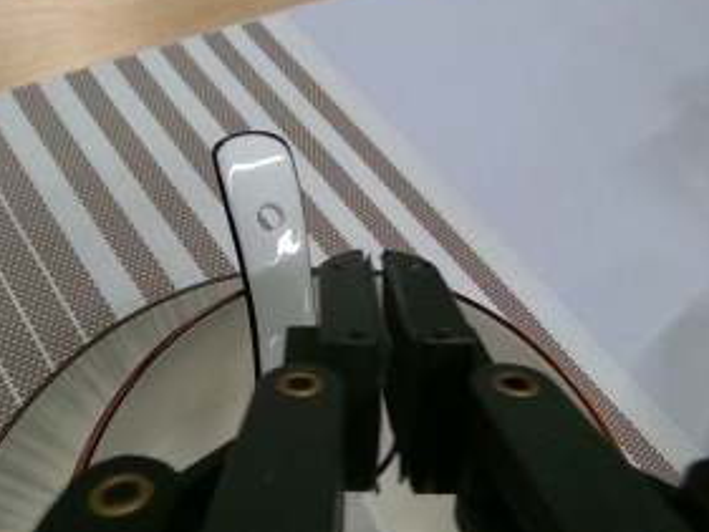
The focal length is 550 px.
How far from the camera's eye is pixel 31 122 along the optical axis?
21.3 centimetres

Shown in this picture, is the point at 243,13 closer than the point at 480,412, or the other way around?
the point at 480,412

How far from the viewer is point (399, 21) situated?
306 mm

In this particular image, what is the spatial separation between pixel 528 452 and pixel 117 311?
15.7 cm

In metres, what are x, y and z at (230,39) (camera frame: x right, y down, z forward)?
(-0.061, -0.112, 0.266)

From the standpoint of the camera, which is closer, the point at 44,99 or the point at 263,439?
the point at 263,439

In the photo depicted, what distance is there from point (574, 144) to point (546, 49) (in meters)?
0.076

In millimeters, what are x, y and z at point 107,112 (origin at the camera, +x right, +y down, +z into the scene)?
(-104, -65, 225)

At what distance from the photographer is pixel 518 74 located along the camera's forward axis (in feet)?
1.012

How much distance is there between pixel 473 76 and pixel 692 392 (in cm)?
18.3

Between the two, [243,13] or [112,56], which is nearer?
[112,56]

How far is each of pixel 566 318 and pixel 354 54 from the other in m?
0.166

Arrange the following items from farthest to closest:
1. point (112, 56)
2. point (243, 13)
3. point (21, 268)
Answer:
point (243, 13) → point (112, 56) → point (21, 268)

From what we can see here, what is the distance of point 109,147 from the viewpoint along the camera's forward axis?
0.709ft

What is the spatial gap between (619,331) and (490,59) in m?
0.165

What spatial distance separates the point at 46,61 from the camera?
0.257 m

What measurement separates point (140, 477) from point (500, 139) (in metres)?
0.253

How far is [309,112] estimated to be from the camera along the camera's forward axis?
0.253 meters

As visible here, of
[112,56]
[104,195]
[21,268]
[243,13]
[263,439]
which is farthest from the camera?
[243,13]

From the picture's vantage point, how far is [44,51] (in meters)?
0.260

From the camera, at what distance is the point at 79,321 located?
17.8 cm

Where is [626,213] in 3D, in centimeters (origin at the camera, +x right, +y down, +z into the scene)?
(13.2, -2.6, 27.2)

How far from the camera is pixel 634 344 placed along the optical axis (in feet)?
0.762
